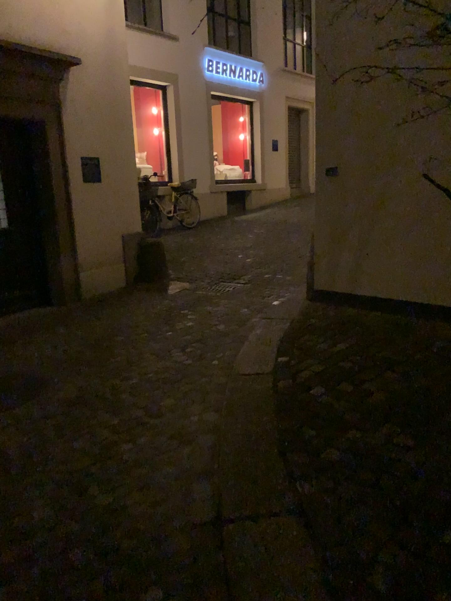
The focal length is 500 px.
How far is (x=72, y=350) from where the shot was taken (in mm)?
4012

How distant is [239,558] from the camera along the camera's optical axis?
5.40ft

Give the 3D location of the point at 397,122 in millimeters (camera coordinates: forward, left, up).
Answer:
(3811, -1319, 1315)

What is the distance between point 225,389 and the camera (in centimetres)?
304

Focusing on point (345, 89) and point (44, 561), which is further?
point (345, 89)

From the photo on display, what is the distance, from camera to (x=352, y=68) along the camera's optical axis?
3979 millimetres

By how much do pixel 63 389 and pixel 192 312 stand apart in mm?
1781

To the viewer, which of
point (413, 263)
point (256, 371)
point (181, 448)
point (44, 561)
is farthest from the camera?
point (413, 263)

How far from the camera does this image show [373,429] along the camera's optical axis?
7.59 feet

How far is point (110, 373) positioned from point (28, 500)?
1.40 m

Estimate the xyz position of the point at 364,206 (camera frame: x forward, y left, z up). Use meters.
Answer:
(4.16, -1.16, 0.73)

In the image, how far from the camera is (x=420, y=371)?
9.51 ft

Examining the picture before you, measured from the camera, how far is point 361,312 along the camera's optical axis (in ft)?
13.7

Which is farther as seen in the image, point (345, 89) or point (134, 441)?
point (345, 89)

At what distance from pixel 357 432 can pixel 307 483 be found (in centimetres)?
43

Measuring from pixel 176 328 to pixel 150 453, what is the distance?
6.43 ft

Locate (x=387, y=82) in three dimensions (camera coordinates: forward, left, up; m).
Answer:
(3.81, -1.25, 1.62)

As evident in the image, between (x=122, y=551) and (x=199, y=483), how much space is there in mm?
488

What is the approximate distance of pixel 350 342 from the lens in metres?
3.49

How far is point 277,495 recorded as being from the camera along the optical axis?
1946 millimetres

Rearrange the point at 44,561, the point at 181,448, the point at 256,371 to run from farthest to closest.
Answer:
the point at 256,371
the point at 181,448
the point at 44,561

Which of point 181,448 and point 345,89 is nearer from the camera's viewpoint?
point 181,448

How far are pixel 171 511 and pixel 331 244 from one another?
118 inches
